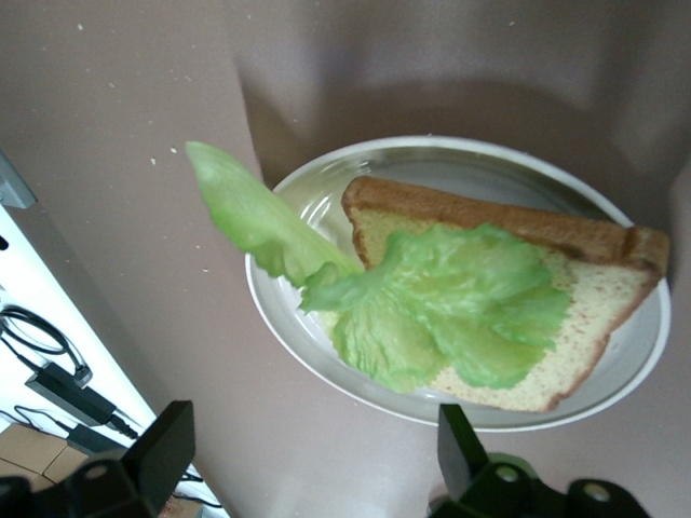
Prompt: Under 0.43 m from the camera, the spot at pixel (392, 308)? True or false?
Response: true

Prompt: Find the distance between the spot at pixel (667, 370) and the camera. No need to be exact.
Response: about 0.21 m

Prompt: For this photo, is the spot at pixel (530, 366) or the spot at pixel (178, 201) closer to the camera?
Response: the spot at pixel (530, 366)

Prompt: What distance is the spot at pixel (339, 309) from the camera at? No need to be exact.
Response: about 0.17 m

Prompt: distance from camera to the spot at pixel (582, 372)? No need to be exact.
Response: about 0.19 m

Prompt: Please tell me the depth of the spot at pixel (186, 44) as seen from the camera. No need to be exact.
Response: about 0.18 m

